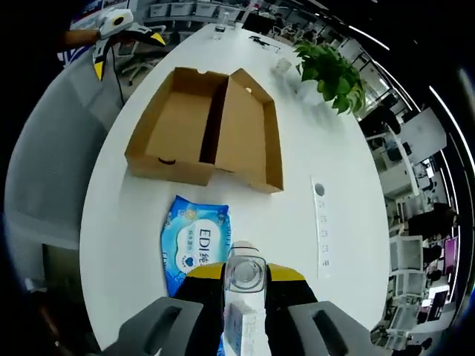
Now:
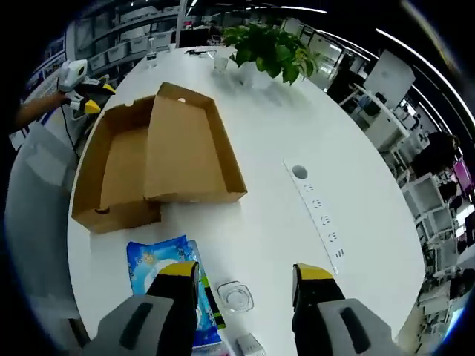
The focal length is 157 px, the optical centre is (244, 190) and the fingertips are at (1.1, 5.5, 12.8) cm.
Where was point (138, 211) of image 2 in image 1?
[197, 173]
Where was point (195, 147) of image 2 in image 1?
[252, 137]
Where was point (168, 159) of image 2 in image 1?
[234, 141]
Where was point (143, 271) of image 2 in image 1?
[181, 224]
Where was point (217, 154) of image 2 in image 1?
[265, 150]
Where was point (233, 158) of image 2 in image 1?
[280, 159]
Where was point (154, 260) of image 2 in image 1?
[195, 217]
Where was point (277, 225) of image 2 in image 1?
[291, 223]
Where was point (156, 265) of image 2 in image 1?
[195, 223]
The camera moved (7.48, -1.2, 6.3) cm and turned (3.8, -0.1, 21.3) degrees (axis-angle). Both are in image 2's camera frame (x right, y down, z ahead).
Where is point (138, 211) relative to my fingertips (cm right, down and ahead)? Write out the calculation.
In image 1: (197, 173)
Lens distortion: too large to triangulate
Estimated depth ≈ 19.2 cm
Right of the camera ≈ -15.6 cm
Down from the camera ≈ 3.1 cm
Offset = (right, down, depth) - fingertips = (-15.6, 3.1, 19.2) - (1.1, 5.5, 12.8) = (-16.7, -2.4, 6.4) cm
Would closing now pinch that exact spot? no
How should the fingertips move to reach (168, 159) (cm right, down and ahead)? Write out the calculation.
In image 1: (234, 141)
Lens distortion: too large to triangulate
Estimated depth ≈ 23.1 cm
Right of the camera ≈ -12.3 cm
Down from the camera ≈ -5.0 cm
Offset = (right, down, depth) - fingertips = (-12.3, -5.0, 23.1) - (1.1, 5.5, 12.8) = (-13.4, -10.5, 10.3) cm
Would closing now pinch that exact spot? no
